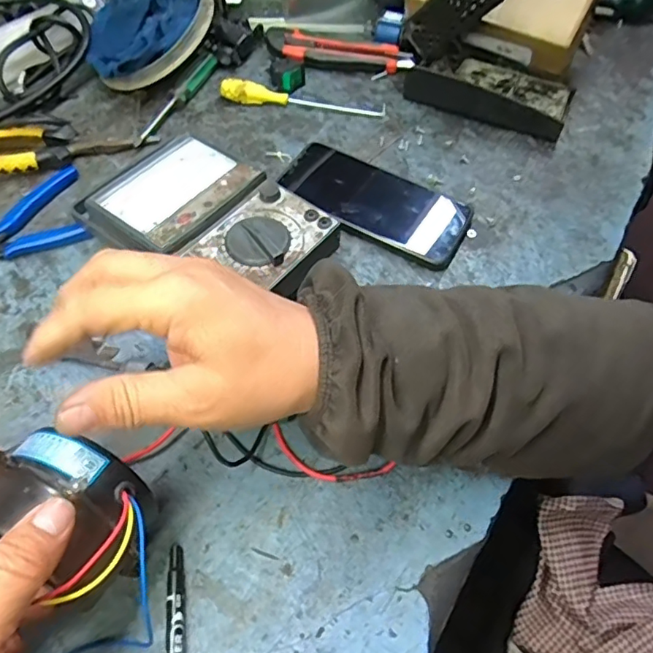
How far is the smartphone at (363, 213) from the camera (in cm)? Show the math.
Edges: (290, 163), (461, 243)
Physical size across the line of sight: about 16.2 cm
Size in pixels = sqrt((461 - 290)^2 + (243 - 163)^2) = 189 px
Focal length: about 540 px
Distance = focal length * physical size / size in pixels = 540 * 16.2 / 189 = 46.3 cm
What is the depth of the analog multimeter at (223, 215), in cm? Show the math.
Edges: (100, 186), (334, 253)
Physical size across the line of sight: about 18.9 cm
Size in pixels = sqrt((334 - 100)^2 + (253 - 186)^2) = 243 px
Distance = focal length * physical size / size in pixels = 540 * 18.9 / 243 = 42.0 cm
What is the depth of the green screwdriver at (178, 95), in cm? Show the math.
Edges: (216, 56), (134, 147)
Physical size across the line of sight: about 12.1 cm
Size in pixels = sqrt((216 - 134)^2 + (147 - 56)^2) = 122 px
Distance = focal length * physical size / size in pixels = 540 * 12.1 / 122 = 53.6 cm
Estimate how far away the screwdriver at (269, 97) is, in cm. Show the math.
Edges: (220, 86), (384, 116)
Physical size across the line of sight: about 16.8 cm
Size in pixels = sqrt((384 - 220)^2 + (116 - 86)^2) = 167 px
Distance = focal length * physical size / size in pixels = 540 * 16.8 / 167 = 54.3 cm
